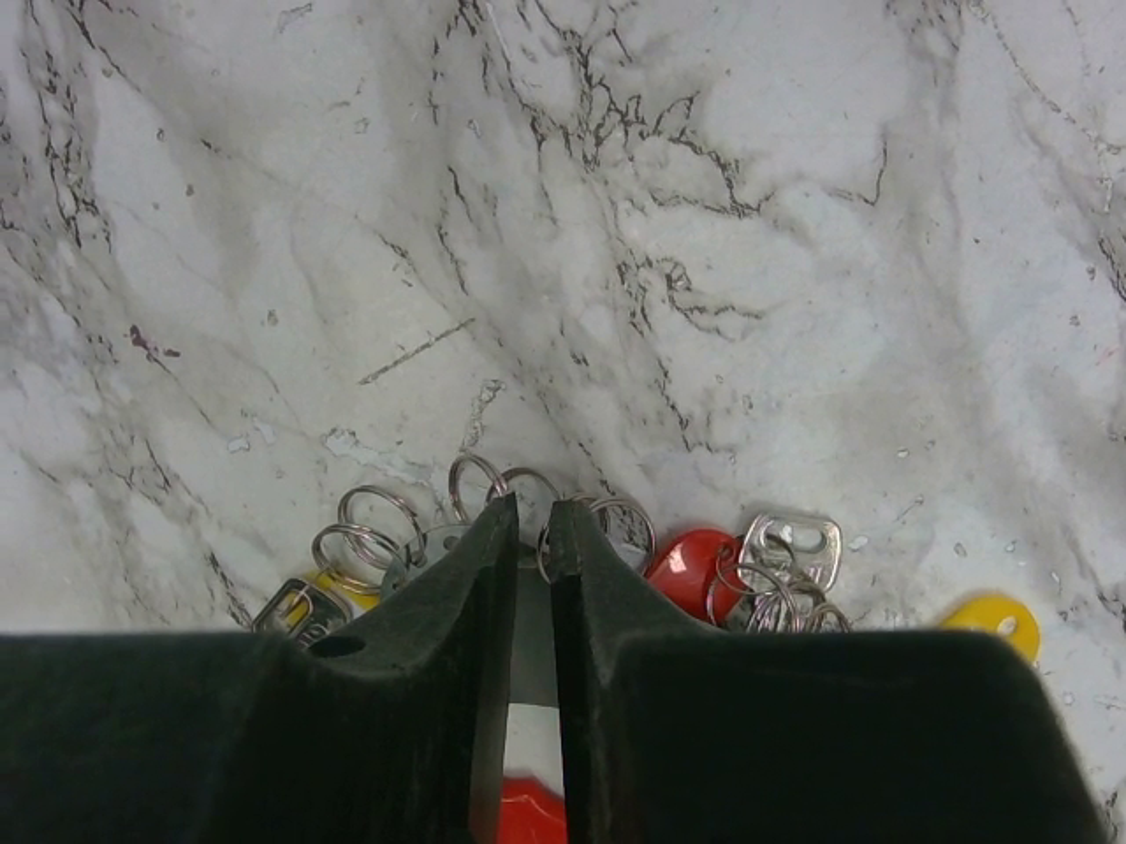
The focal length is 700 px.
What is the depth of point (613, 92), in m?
0.157
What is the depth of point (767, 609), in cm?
16.8
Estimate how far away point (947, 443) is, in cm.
16.1
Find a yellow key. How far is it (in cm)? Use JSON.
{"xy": [994, 614], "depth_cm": 16.5}
